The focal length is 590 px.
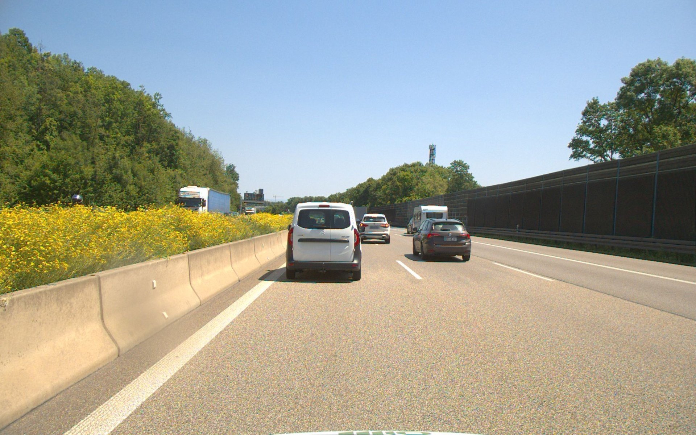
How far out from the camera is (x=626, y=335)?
7.74 m

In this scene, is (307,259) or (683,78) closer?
(307,259)

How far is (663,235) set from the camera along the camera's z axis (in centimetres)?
2796

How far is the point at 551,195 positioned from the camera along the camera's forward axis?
42816 mm

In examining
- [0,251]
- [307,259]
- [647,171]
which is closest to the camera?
[0,251]

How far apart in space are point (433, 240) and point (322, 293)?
9401 millimetres

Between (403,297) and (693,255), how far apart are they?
17.8 meters

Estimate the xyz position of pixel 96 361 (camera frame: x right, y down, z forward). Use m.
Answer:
(-2.41, 1.32, 5.47)

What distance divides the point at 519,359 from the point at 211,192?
2236 inches

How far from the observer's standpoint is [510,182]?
2102 inches

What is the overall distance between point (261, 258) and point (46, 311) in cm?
1210

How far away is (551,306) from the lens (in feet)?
33.4

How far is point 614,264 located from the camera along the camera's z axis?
2040 centimetres

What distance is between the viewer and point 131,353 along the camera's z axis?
244 inches

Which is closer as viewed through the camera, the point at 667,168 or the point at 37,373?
the point at 37,373

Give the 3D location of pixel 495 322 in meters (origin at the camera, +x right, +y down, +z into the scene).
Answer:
(2.07, 1.51, 8.53)

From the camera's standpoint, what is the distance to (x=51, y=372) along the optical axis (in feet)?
15.6

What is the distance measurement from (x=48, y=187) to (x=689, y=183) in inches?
2536

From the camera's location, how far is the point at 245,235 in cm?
1598

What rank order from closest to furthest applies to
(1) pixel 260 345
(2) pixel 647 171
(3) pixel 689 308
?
1. (1) pixel 260 345
2. (3) pixel 689 308
3. (2) pixel 647 171

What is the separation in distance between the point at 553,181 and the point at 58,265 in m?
41.3

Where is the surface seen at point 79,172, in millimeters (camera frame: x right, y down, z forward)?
(-30476, -4462, 65117)

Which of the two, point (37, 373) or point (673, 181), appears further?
point (673, 181)
